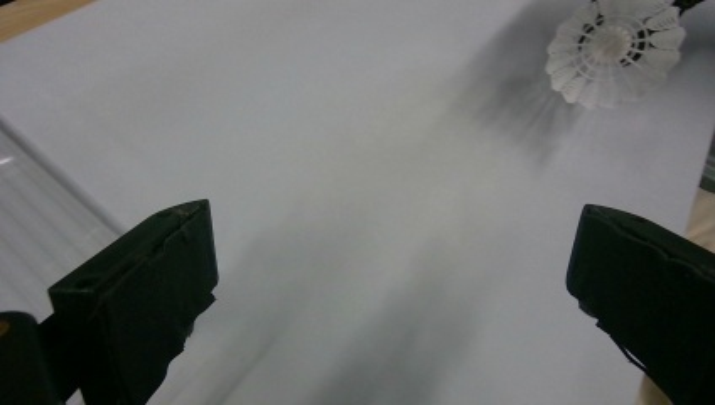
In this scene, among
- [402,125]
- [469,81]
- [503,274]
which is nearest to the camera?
[503,274]

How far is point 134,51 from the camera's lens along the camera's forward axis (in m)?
0.30

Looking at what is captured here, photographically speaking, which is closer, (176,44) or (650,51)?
(650,51)

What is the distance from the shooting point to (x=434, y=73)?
12.11 inches

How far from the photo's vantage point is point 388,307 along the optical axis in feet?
0.66

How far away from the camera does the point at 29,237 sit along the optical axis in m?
0.21

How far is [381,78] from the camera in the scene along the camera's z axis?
301 millimetres

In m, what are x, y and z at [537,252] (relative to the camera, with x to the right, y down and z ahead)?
(0.110, 0.030, 0.223)

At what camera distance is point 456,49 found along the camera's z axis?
32.6 centimetres

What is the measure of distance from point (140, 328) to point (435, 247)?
0.591 feet

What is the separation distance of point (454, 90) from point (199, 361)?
0.853 ft

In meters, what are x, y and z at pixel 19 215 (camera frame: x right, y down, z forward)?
(-0.204, 0.007, 0.219)

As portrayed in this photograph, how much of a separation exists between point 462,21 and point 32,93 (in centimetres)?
36.4

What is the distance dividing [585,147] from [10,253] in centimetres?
37.9

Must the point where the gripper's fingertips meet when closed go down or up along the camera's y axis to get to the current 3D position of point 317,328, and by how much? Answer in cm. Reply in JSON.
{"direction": "down", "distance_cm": 5.9}

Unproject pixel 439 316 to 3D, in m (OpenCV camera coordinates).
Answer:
(0.044, 0.062, 0.199)

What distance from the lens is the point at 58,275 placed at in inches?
7.90

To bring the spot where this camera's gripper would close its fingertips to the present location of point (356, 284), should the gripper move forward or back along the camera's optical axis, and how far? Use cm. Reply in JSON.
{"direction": "forward", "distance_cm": 9.3}

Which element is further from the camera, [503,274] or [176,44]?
[176,44]

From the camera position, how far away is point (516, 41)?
0.34 m

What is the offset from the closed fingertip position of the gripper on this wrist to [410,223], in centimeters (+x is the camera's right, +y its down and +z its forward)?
(2.3, 0.5, 11.6)

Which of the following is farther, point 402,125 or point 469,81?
point 469,81

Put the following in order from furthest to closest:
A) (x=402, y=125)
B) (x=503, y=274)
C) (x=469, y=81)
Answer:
1. (x=469, y=81)
2. (x=402, y=125)
3. (x=503, y=274)

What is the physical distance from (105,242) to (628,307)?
0.25 metres

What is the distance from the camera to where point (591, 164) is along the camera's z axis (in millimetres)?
262

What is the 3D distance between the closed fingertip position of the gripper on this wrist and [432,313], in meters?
0.11

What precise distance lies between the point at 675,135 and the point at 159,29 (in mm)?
433
